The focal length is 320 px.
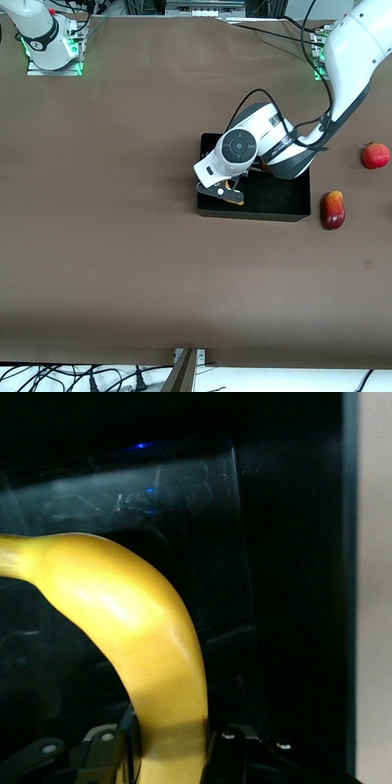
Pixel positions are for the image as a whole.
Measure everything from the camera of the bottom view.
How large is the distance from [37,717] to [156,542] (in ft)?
0.476

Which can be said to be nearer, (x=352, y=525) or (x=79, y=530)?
(x=352, y=525)

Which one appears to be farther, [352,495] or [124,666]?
[124,666]

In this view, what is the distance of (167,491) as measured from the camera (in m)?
0.171

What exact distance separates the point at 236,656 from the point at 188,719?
0.289 feet

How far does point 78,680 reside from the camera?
0.672 feet

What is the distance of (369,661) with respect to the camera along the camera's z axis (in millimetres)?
229

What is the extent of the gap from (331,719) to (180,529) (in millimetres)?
124

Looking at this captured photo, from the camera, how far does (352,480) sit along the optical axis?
103mm

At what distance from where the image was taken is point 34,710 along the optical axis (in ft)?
0.686

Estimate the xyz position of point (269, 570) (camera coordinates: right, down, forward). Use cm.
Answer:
(3.9, -0.9, 16.8)

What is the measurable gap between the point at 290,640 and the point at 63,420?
0.477 feet

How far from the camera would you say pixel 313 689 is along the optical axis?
0.513 feet

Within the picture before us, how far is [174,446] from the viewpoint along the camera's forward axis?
164 millimetres

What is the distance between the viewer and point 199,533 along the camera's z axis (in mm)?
181

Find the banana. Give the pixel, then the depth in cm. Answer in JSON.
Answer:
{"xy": [138, 629], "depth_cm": 11.9}

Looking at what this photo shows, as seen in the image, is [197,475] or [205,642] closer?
[197,475]

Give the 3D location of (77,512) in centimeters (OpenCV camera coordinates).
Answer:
(-6.3, -4.1, 17.0)
